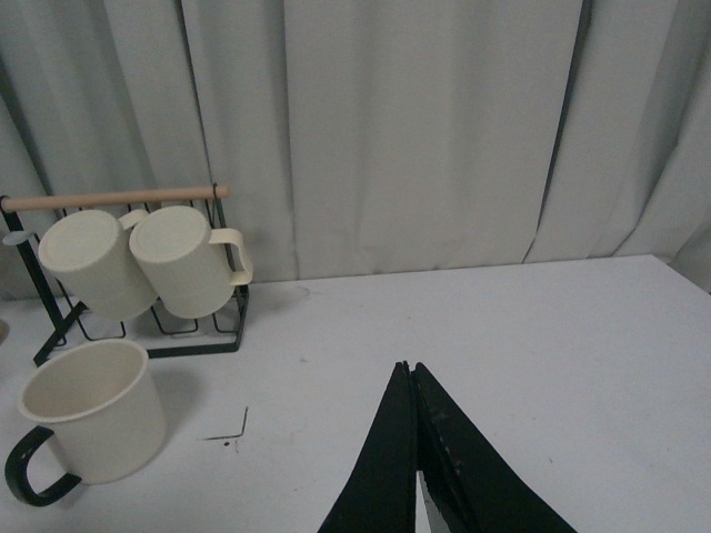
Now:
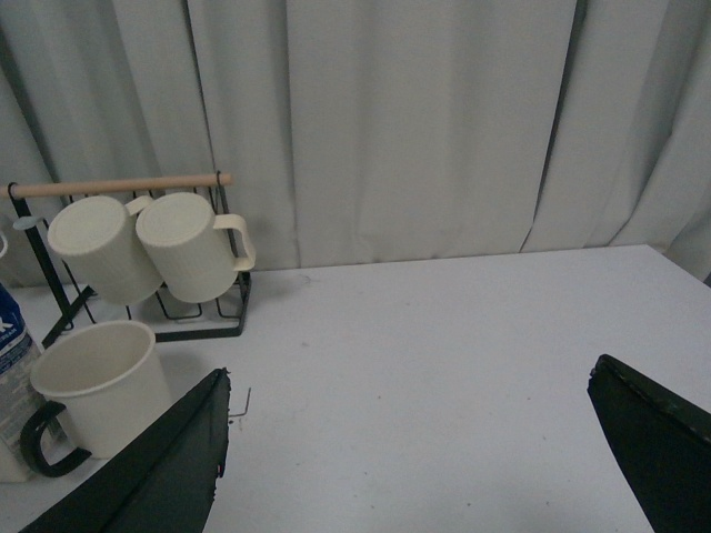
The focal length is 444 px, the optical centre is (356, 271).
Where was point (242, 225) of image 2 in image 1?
[239, 240]
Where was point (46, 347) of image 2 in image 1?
[37, 364]
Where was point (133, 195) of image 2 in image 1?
[128, 208]
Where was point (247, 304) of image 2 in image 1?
[244, 318]
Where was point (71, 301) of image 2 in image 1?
[64, 315]
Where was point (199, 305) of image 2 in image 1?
[195, 320]
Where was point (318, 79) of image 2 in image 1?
[316, 89]
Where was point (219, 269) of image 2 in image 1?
[215, 284]
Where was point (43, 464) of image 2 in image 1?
[30, 493]
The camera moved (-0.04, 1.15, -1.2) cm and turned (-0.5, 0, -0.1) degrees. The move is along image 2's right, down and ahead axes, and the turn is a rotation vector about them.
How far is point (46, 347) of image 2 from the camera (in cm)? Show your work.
Same point in image 1: (37, 364)
Lens distortion: small
Without the rotation = (37, 364) rotated by (0.5, 0, 0.1) degrees = (37, 359)
Disparity in y = 359 − 347 = 12 px
Pixels from centre = 359 − 271 = 88 px
Depth = (focal length × move down − pixels from centre × move ahead) / disparity = (444 × 1.15 − 88 × (-1.2)) / 12 = (510.6 − (-105.6)) / 12 = 616.2 / 12 = 51.4 cm
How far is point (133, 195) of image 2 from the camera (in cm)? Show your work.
Same point in image 1: (128, 208)
Lens distortion: small
Without the rotation = (128, 208) rotated by (0.5, 0, 0.1) degrees = (128, 204)
Disparity in y = 204 − 195 = 9 px, too small to triangulate
Depth by eye ≈ 50.9 cm
